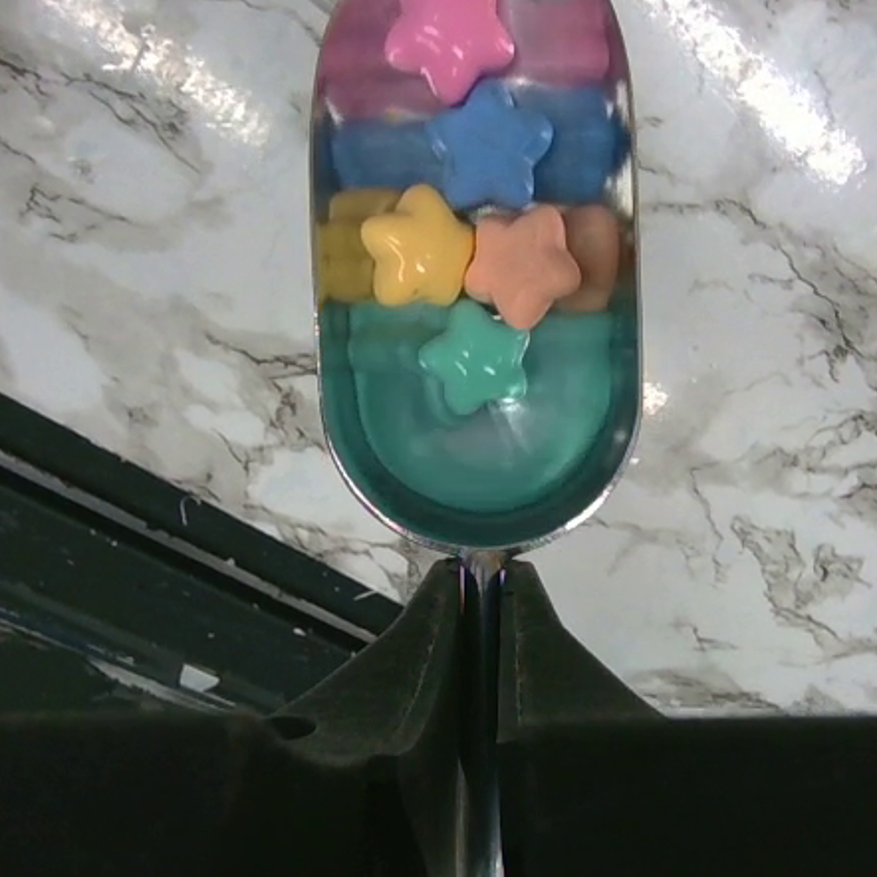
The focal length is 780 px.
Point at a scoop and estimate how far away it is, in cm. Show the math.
Location: (477, 231)
Opposite edges: (340, 471), (626, 460)
Apparent size = √((626 − 340)² + (471 − 460)²) = 286 px
Actual size ≈ 4.8 cm
Distance from the camera = focal length × actual size / apparent size = 780 × 4.8 / 286 = 13.1 cm
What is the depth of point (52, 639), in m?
0.32
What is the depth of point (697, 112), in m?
0.22
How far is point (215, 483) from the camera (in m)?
0.29
